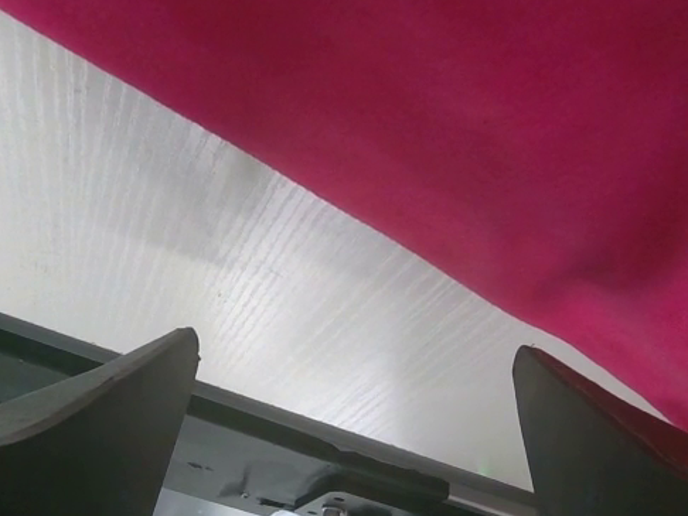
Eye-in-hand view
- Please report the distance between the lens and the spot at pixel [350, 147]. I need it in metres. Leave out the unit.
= 0.120
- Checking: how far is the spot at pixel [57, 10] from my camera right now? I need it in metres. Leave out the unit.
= 0.106
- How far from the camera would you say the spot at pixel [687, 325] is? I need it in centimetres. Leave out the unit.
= 14.0
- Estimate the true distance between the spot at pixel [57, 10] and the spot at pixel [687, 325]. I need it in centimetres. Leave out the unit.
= 16.1
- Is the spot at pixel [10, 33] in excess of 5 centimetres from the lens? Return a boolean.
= true
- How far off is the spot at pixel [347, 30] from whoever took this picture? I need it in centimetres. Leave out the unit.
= 9.9
